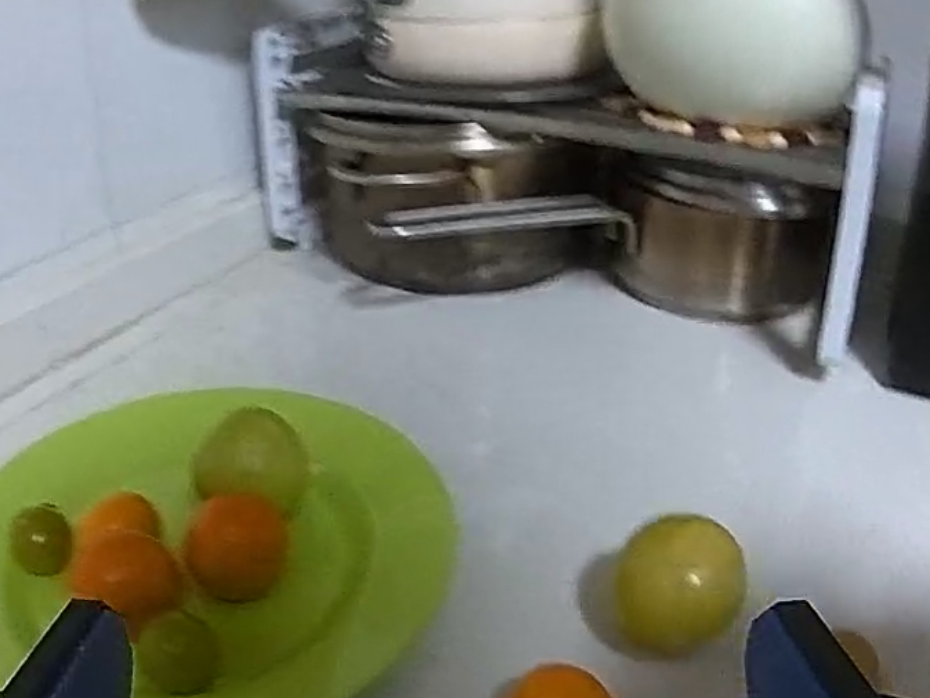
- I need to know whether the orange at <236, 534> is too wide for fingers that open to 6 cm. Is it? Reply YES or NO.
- NO
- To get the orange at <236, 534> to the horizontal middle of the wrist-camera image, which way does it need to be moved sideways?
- right
